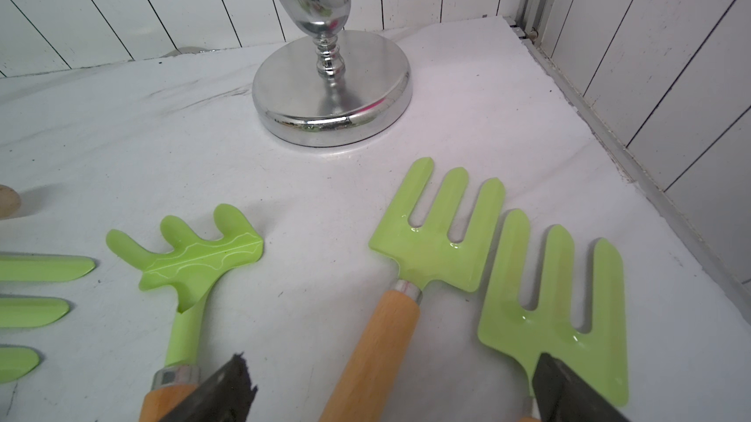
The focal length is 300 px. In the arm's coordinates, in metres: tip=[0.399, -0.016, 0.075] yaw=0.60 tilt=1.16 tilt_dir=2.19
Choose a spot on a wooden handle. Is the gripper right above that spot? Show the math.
Wooden handle: at (352, 411)
Where the gripper would land: (401, 406)
Gap right in the image: about -0.019 m
Gap up in the image: about -0.005 m
Image right, in the arm's axes = (cos(yaw), sin(yaw)) = (cos(0.60), sin(0.60)) = (0.825, 0.565)
Image up, in the arm's axes = (-sin(yaw), cos(yaw)) = (-0.565, 0.825)
Move = gap right * image right + gap up * image up = -0.019 * (0.825, 0.565) + (-0.005) * (-0.565, 0.825) = (-0.013, -0.015) m
Target = tip + move = (0.399, -0.016) + (-0.013, -0.015) = (0.386, -0.031) m
Length of the move = sqrt((-0.013)^2 + (-0.015)^2) = 0.01985 m
Lined up (within 0.02 m)? 0.01985 < 0.02, so yes
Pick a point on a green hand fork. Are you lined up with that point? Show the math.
Green hand fork: at (428, 257)
Where the gripper would land: (401, 406)
Gap right in the image: about 0.016 m
Gap up in the image: about 0.071 m
Image right, in the arm's axes = (cos(yaw), sin(yaw)) = (cos(0.60), sin(0.60)) = (0.825, 0.565)
Image up, in the arm's axes = (-sin(yaw), cos(yaw)) = (-0.565, 0.825)
Move = gap right * image right + gap up * image up = 0.016 * (0.825, 0.565) + 0.071 * (-0.565, 0.825) = (-0.027, 0.068) m
Target = tip + move = (0.399, -0.016) + (-0.027, 0.068) = (0.372, 0.052) m
Length of the move = sqrt((-0.027)^2 + 0.068^2) = 0.073 m
Lined up (within 0.02 m)? 0.073 >= 0.02, so no
